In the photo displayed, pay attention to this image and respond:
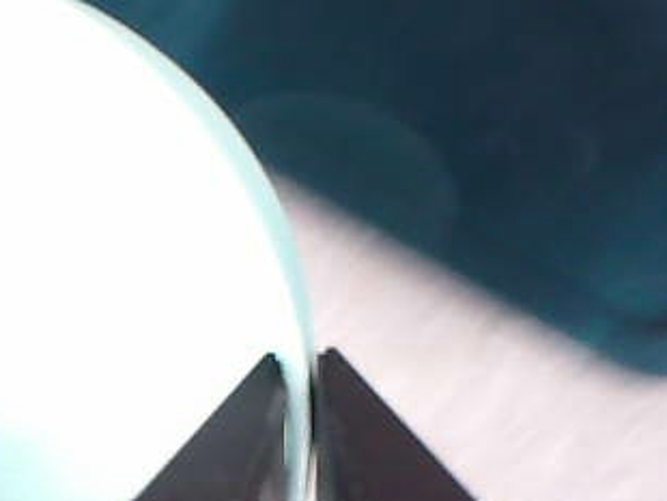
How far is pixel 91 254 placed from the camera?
165 mm

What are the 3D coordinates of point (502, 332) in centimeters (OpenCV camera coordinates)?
(4.4, 2.1, 26.0)

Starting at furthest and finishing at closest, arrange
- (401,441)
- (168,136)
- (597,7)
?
(597,7)
(168,136)
(401,441)

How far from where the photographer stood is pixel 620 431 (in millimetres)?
258

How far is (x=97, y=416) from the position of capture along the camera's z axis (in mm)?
170

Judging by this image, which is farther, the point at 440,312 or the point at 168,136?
the point at 440,312

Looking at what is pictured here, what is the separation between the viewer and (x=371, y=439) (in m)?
0.099

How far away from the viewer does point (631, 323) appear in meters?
0.251

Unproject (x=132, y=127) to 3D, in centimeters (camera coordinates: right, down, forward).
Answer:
(-3.1, -1.9, 14.8)

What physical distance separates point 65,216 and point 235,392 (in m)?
0.066

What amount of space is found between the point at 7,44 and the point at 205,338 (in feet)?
0.181

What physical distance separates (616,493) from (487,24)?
0.410ft

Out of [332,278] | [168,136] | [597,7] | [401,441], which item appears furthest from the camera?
[332,278]

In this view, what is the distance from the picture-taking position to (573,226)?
0.251 m

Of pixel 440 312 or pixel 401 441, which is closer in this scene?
pixel 401 441

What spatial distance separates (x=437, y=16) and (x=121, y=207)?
12.4 cm

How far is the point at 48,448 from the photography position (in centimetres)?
17.2

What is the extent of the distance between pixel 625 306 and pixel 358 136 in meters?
0.080

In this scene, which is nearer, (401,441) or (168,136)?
(401,441)

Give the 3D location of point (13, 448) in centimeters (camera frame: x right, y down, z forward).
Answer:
(-5.6, 3.4, 17.3)

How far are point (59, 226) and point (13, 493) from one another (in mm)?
47

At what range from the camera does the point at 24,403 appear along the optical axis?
173 mm

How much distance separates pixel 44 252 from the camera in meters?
0.167
